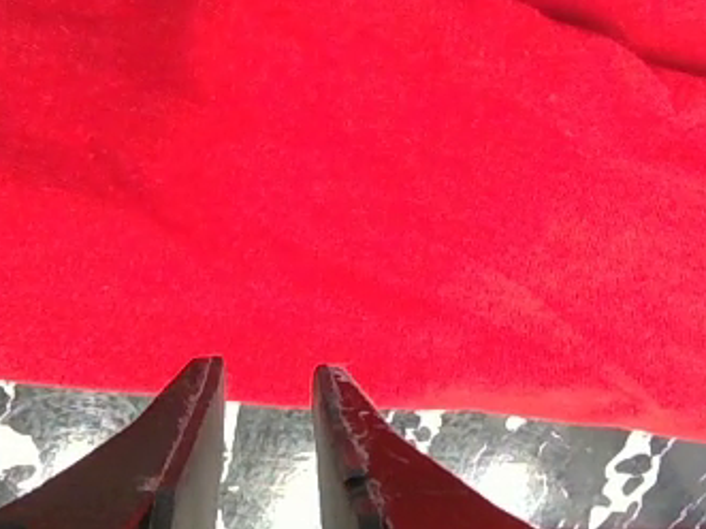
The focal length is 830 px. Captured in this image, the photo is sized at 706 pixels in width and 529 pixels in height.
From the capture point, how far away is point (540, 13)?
0.176 metres

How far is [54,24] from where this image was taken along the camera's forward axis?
0.148 meters

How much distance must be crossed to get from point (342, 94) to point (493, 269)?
0.072m

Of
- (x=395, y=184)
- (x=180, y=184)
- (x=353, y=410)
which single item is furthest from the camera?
(x=395, y=184)

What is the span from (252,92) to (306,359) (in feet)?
0.249

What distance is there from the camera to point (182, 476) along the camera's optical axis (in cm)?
9.7

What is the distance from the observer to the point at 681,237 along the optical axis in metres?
0.244

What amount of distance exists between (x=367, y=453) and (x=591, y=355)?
169mm

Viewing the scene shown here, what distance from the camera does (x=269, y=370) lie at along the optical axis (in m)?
0.214

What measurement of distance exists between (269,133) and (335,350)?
6.6 cm

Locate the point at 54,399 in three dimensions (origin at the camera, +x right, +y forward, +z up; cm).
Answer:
(-7.8, 21.0, -3.5)

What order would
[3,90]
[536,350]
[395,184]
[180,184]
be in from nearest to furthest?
[3,90], [180,184], [395,184], [536,350]

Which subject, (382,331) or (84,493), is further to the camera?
(382,331)

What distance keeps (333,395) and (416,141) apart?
85 millimetres

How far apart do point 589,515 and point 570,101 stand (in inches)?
7.16

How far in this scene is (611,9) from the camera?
19.1cm

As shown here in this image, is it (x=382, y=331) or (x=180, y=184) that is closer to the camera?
(x=180, y=184)

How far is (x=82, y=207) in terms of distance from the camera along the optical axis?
17.2cm

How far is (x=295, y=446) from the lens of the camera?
0.246m

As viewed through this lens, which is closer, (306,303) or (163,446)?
(163,446)

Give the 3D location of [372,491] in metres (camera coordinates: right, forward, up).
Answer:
(0.002, 0.087, -0.024)

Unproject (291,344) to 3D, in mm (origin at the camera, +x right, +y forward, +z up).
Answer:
(-16, 213, -21)

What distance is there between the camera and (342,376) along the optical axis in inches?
5.22
